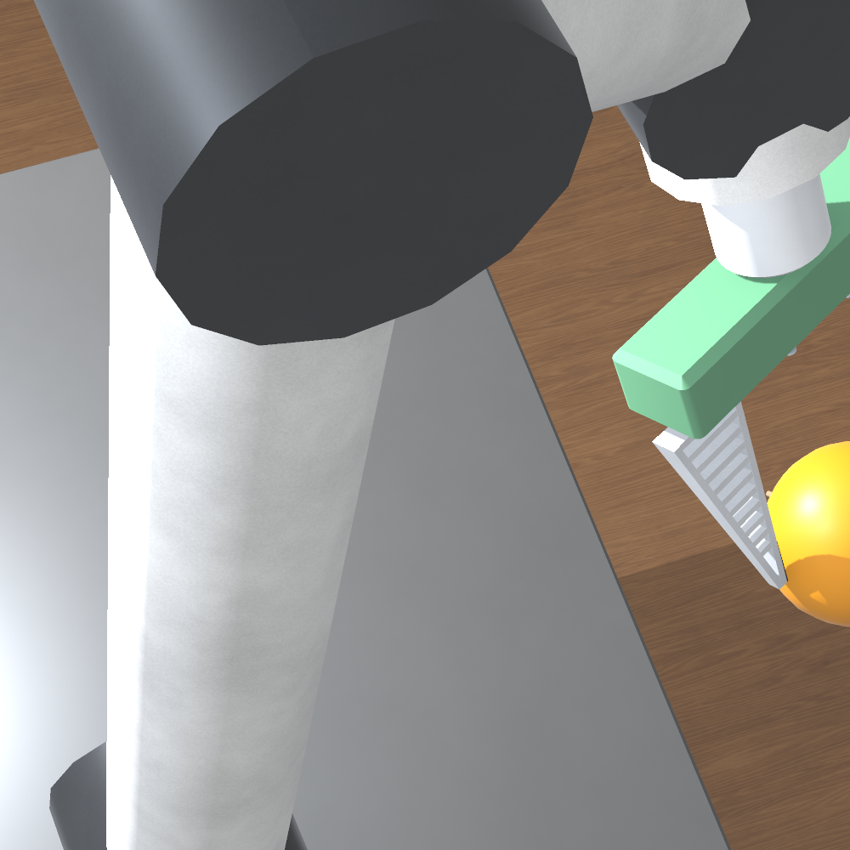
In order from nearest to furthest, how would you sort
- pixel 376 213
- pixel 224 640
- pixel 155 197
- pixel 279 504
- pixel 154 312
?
pixel 155 197 < pixel 376 213 < pixel 154 312 < pixel 279 504 < pixel 224 640

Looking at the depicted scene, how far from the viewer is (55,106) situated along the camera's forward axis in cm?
241.0

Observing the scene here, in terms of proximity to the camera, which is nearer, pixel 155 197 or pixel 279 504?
pixel 155 197

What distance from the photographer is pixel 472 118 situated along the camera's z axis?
1.231 feet

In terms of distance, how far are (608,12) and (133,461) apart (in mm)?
168

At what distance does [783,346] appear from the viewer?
2.236ft

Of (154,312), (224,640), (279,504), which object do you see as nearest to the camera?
(154,312)

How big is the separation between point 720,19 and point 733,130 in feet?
0.23

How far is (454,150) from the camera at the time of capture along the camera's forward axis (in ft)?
1.25

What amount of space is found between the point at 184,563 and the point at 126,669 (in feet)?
0.30

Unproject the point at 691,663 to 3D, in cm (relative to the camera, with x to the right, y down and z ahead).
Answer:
(27.8, 24.9, 202.3)

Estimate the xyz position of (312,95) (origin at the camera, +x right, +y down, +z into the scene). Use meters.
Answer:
(-0.020, -0.059, 0.350)

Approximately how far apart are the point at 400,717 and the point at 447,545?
0.10 m

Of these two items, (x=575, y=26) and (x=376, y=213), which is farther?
(x=575, y=26)

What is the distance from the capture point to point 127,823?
2.321 feet

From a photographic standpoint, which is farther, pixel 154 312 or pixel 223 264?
pixel 154 312

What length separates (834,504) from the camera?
0.75 meters

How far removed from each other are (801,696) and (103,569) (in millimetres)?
1115

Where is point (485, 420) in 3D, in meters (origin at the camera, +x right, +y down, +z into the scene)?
(0.035, -0.003, 1.108)

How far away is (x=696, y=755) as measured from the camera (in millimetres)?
1972

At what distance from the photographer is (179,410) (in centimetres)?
47.2

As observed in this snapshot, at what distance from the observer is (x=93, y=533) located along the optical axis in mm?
1075

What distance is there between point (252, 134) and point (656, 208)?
200.1 centimetres
